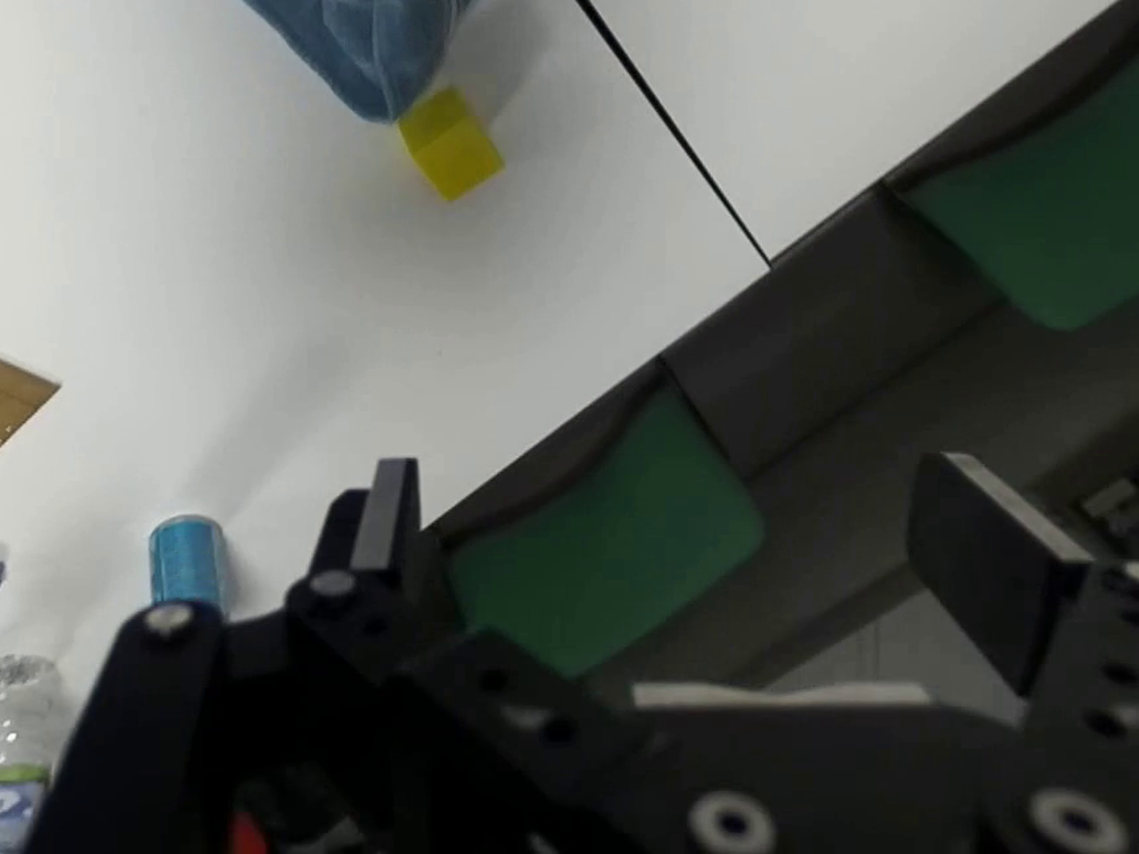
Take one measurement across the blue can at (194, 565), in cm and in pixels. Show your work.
Actual size ≈ 7.0 cm
Edges: (149, 568), (229, 564)
Apparent size = √((229 − 149)² + (568 − 564)²) = 80 px
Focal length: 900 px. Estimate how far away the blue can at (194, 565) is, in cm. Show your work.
Distance from the camera = focal length × actual size / apparent size = 900 × 7.0 / 80 = 78.8 cm
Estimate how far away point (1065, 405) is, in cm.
155.2
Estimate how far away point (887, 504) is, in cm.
165.3
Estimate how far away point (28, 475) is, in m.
0.753
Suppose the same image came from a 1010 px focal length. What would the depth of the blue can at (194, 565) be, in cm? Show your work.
Distance from the camera = focal length × actual size / apparent size = 1010 × 7.0 / 80 = 88.4 cm
